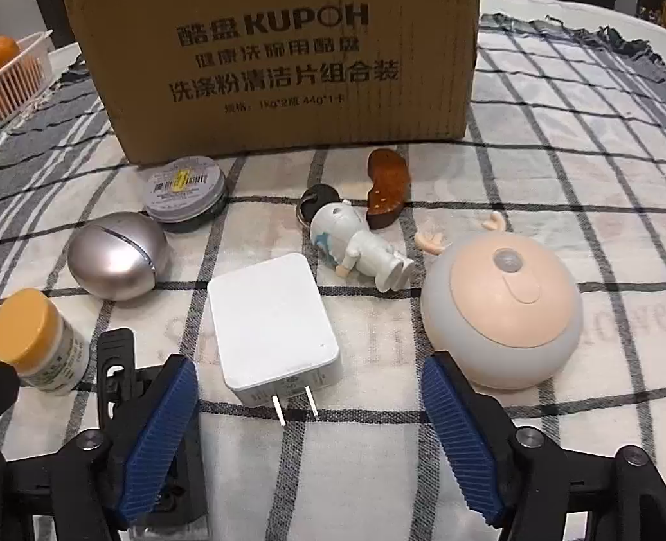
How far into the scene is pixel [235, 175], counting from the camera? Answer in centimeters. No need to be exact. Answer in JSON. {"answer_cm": 24}
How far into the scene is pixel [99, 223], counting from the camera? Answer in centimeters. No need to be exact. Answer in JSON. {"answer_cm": 18}
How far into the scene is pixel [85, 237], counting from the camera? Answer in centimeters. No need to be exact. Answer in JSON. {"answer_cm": 18}
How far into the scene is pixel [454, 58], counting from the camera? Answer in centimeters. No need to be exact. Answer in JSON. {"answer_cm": 19}
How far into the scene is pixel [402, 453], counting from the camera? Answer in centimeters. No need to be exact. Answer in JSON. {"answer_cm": 14}
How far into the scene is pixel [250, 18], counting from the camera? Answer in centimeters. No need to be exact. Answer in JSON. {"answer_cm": 17}
